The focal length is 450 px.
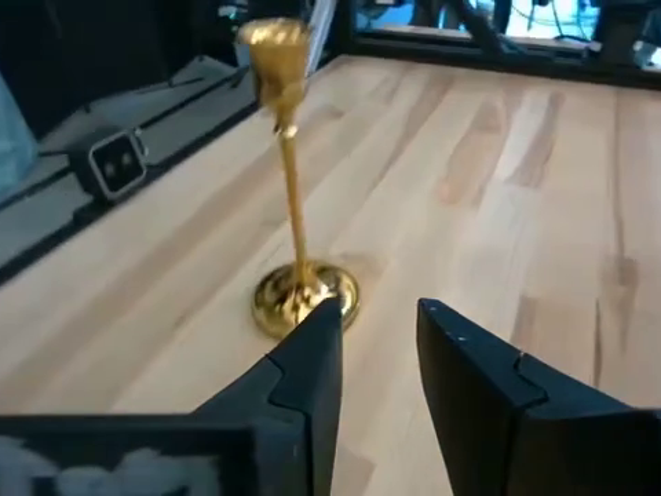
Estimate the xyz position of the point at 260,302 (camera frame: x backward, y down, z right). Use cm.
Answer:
(-27.5, 3.3, -4.2)

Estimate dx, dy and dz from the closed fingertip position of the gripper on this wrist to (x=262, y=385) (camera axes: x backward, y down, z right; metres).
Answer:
(0.043, 0.002, -0.024)

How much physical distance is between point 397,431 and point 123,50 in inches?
126.00

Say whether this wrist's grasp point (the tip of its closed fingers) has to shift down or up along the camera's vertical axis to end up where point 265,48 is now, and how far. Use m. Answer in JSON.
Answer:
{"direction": "up", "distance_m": 0.096}

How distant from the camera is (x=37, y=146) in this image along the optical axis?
238.6 centimetres

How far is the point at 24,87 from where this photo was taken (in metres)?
2.347

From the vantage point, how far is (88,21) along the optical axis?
101.24 inches

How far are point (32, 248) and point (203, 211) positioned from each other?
0.125m

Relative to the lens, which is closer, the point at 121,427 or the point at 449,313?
the point at 121,427

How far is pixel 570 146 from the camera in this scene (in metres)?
0.428

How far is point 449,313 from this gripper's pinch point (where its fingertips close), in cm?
1.8

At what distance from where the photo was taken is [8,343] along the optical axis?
264mm

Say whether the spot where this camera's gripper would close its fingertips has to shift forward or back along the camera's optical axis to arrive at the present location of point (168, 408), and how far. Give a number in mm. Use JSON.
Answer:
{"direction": "forward", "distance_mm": 116}

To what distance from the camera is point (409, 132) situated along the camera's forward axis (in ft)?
1.522

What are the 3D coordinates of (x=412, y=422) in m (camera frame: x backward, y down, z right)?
(-0.218, 0.085, 0.040)

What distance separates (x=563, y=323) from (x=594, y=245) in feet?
0.283

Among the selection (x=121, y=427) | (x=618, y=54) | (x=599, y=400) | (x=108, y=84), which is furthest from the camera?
(x=108, y=84)

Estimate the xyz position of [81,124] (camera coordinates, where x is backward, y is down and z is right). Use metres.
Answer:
(-2.562, -0.698, -1.405)

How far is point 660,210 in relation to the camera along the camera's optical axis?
13.42 inches

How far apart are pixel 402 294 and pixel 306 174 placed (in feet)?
0.551

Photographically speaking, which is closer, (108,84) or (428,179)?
(428,179)

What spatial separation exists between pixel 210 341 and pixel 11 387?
102 mm

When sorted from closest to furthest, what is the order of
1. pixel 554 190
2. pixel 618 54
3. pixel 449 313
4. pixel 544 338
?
pixel 449 313 → pixel 544 338 → pixel 554 190 → pixel 618 54

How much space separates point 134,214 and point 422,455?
0.285m

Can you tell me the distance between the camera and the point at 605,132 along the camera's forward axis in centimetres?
44.9

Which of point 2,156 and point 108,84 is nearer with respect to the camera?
point 2,156

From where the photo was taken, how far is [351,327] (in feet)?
0.875
